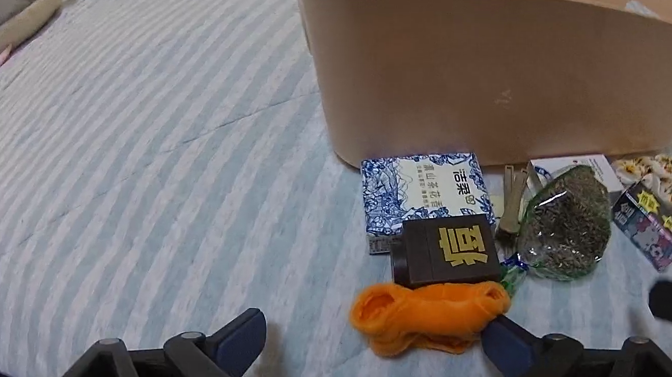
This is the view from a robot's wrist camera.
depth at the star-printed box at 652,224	0.174 meters
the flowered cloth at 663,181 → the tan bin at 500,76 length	0.140 meters
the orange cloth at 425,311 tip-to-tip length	0.056 meters
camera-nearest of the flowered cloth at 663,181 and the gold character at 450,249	the gold character
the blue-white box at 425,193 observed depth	0.185 meters
